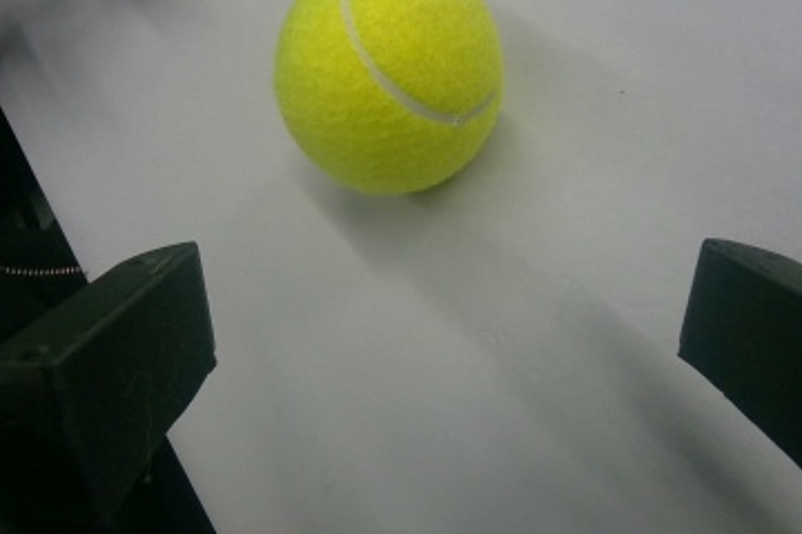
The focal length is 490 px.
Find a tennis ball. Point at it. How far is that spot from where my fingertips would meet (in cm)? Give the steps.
Where the fingertips would meet: at (449, 303), depth ≈ 11.2 cm
Tennis ball: at (386, 63), depth ≈ 11.4 cm
Forward = object depth − fingertip depth = 11.4 − 11.2 = 0.2 cm
Right of the fingertips ≈ -1.5 cm
Down from the fingertips ≈ -5.7 cm
Distance = √(forward² + right² + down²) = √(0.2² + (-1.5)² + (-5.7)²) = 5.9 cm
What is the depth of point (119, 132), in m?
0.240
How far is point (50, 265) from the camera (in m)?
0.232
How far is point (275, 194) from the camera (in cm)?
18.6
